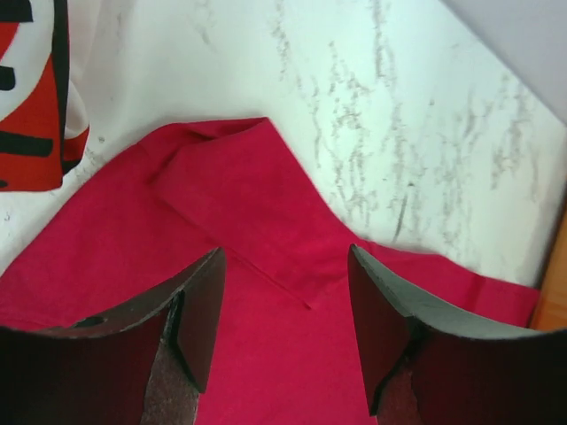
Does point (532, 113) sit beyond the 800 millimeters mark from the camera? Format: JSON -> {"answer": false}
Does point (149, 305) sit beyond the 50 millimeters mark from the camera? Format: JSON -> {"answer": true}
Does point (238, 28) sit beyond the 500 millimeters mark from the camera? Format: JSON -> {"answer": false}
